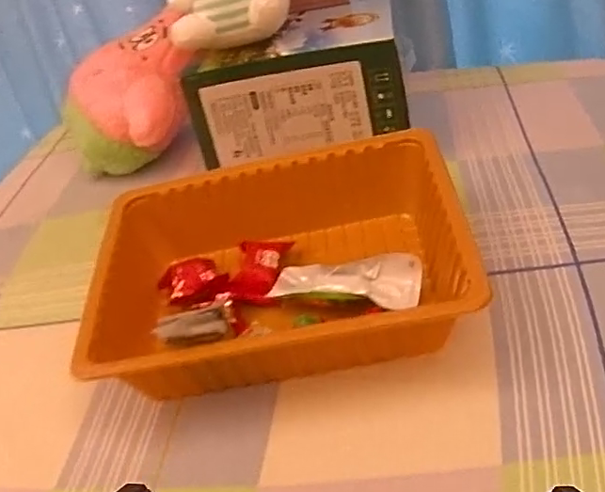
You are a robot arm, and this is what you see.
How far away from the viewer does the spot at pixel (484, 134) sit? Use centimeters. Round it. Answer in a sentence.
That's 69 centimetres.
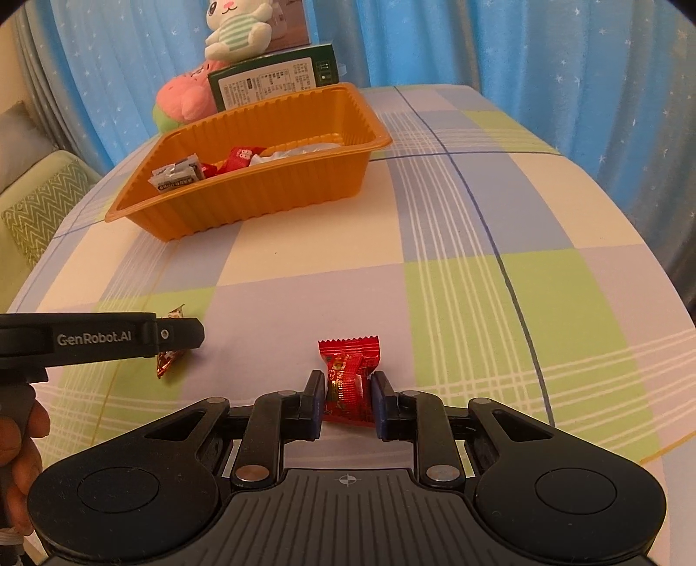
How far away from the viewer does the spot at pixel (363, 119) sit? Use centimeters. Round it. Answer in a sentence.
That's 28 centimetres.
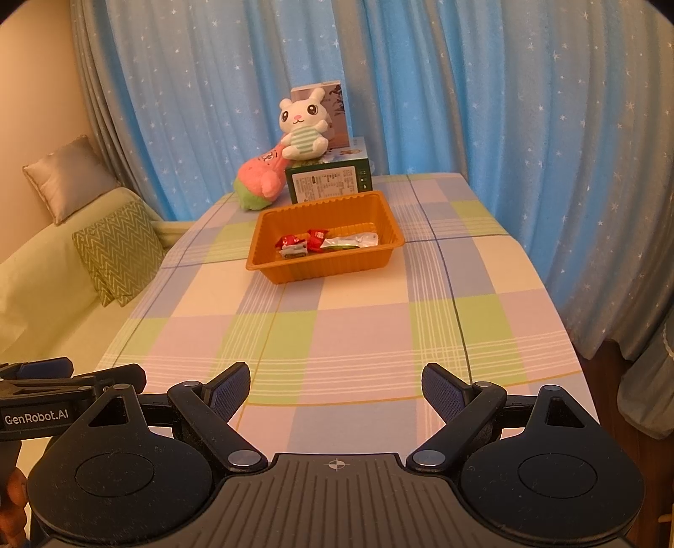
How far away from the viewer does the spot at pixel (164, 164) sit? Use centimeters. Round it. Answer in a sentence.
That's 132 centimetres.
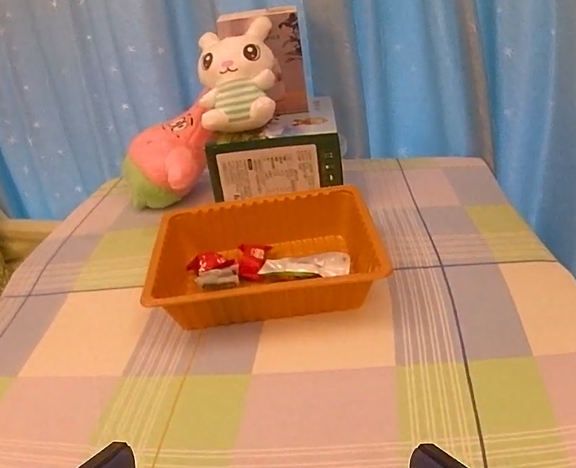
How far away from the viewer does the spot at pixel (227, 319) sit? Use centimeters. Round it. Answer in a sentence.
That's 57 centimetres.
